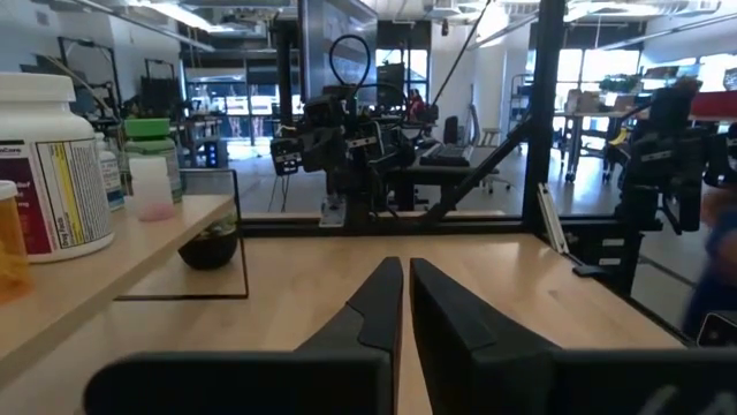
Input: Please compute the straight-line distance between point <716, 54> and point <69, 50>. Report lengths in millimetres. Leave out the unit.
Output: 7390
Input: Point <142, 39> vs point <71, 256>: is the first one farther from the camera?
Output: Yes
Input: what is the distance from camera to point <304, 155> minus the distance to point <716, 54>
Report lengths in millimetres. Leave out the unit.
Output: -3629
